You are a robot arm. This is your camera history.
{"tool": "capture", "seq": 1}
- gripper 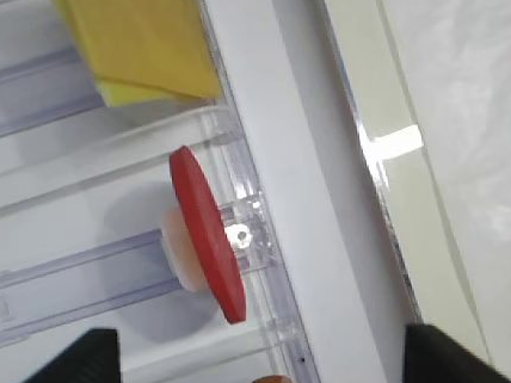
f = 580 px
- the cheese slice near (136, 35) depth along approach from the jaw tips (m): 0.166
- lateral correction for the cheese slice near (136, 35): left
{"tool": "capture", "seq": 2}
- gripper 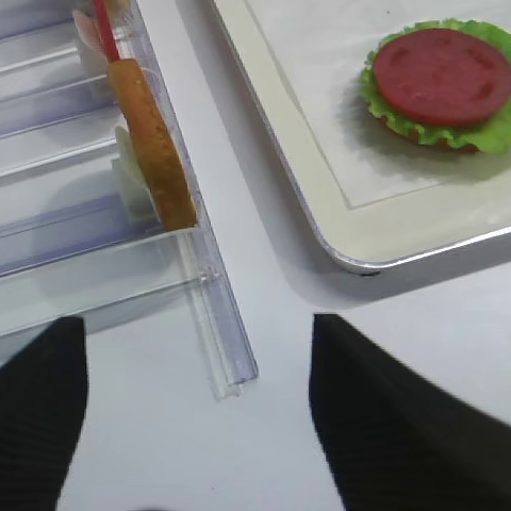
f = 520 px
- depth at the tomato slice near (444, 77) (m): 0.325
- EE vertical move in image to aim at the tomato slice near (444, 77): up
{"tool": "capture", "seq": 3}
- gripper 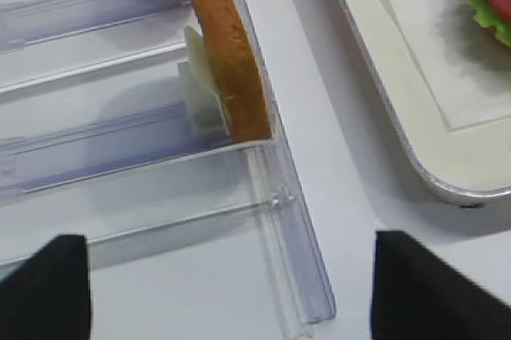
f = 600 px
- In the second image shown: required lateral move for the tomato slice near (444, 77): right
